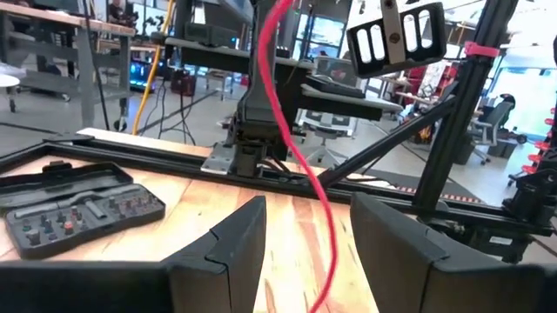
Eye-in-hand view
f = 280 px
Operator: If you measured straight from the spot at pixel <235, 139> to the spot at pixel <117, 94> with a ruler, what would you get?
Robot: about 2733 mm
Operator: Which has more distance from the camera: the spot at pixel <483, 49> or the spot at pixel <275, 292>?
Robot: the spot at pixel <483, 49>
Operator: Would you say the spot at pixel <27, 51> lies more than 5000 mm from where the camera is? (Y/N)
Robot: N
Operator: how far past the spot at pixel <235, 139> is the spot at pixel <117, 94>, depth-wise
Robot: about 2197 mm
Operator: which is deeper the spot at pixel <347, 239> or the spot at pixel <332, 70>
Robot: the spot at pixel <332, 70>
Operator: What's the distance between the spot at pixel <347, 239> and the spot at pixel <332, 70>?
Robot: about 2396 mm
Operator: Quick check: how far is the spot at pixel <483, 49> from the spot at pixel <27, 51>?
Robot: about 3668 mm
